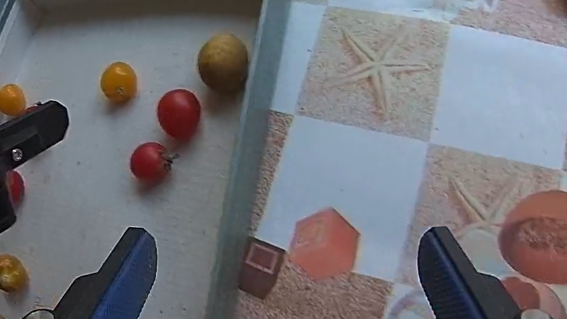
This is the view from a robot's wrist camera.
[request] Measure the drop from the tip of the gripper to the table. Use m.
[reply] 0.058 m
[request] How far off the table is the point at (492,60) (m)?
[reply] 0.000 m
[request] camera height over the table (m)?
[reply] 0.188 m
